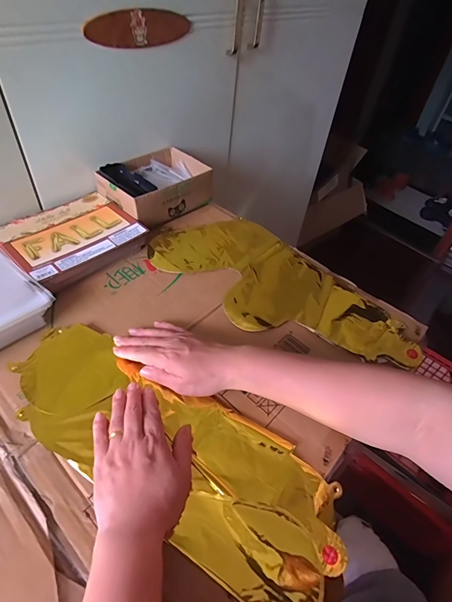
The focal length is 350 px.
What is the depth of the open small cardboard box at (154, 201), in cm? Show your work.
Endpoints: (112, 201), (211, 167)
Actual size: about 20.3 cm
Apparent size = sqrt((211 - 112)^2 + (201 - 167)^2) = 105 px
Depth = focal length * actual size / apparent size = 350 * 20.3 / 105 = 67.7 cm
